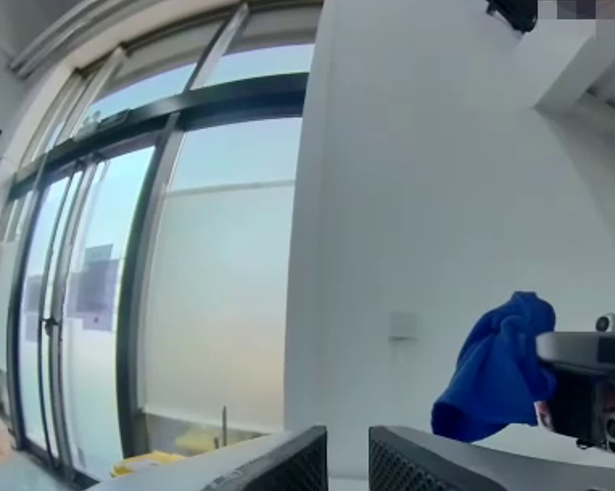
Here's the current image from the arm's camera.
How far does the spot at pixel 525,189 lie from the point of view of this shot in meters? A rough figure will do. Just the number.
0.79
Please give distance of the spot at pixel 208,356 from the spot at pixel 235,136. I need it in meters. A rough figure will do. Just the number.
1.29
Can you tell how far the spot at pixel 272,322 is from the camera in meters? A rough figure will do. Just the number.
1.07
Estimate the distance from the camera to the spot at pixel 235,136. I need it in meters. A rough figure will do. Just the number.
1.53
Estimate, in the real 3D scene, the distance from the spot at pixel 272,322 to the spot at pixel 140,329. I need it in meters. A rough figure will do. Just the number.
0.75
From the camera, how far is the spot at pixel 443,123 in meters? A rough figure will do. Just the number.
0.93
